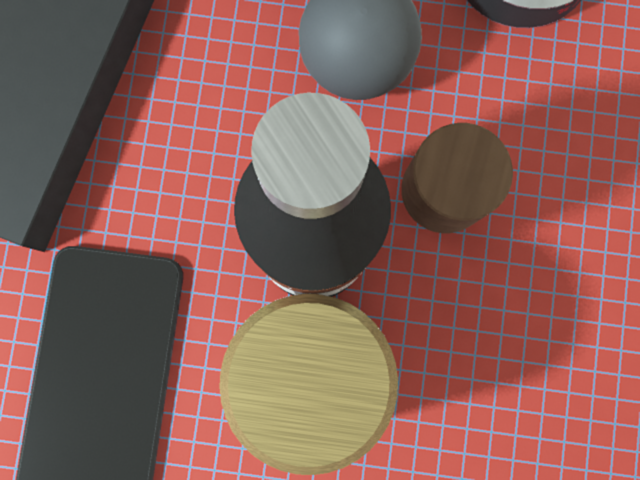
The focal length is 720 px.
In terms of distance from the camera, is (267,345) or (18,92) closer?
(267,345)

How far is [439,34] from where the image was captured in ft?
1.399

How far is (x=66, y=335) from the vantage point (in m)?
0.396

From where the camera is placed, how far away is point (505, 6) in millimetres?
402

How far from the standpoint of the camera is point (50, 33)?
1.282 ft

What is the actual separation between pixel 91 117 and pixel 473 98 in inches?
8.63

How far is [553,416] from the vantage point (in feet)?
1.315

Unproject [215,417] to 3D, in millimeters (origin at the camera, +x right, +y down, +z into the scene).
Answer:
(-58, 99, 400)

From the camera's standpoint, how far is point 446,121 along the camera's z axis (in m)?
0.420

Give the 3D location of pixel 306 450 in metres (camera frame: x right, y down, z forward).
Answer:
(-0.005, 0.085, 0.291)

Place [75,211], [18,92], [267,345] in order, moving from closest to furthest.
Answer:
1. [267,345]
2. [18,92]
3. [75,211]

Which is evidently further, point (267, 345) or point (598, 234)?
point (598, 234)

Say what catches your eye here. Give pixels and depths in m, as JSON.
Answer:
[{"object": "ball", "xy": [359, 45], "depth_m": 0.360}, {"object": "bottle", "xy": [311, 186], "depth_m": 0.181}]

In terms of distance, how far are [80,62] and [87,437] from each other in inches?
8.00

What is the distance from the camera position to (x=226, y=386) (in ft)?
0.966

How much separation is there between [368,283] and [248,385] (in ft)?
0.436

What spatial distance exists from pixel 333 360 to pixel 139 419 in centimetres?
15.0

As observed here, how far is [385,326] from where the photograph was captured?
15.99 inches
